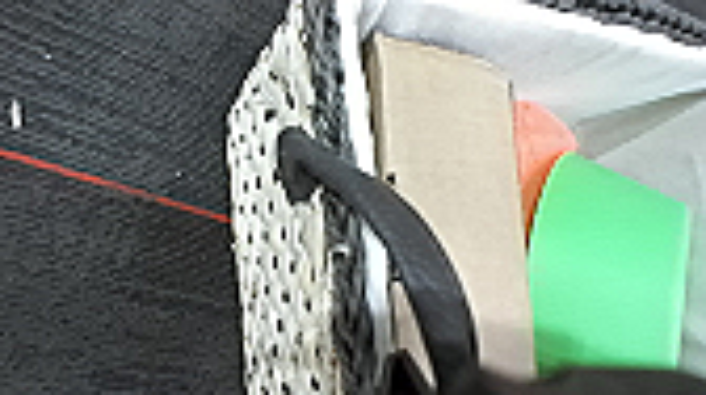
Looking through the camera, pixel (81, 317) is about twenty-three centimetres away.
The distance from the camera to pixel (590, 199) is twenty-seven centimetres.
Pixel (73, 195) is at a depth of twenty-four centimetres.
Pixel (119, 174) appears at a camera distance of twenty-five centimetres.
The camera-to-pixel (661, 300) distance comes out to twenty-four centimetres.
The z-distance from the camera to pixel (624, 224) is twenty-six centimetres.
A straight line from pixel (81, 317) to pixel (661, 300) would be thirty-seven centimetres long.
